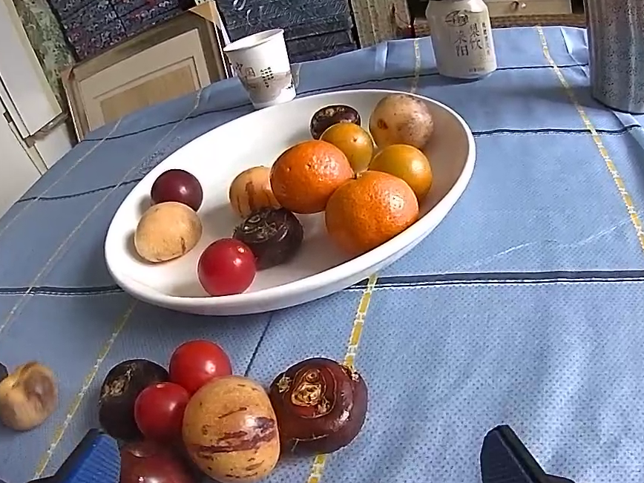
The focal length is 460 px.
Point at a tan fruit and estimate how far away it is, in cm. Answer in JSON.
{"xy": [231, 426], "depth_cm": 15.7}
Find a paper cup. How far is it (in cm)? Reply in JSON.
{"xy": [260, 61], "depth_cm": 45.3}
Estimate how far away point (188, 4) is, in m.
1.22
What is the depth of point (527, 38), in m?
0.43
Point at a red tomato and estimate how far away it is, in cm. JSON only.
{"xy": [197, 362], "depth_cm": 20.2}
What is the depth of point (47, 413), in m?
0.24
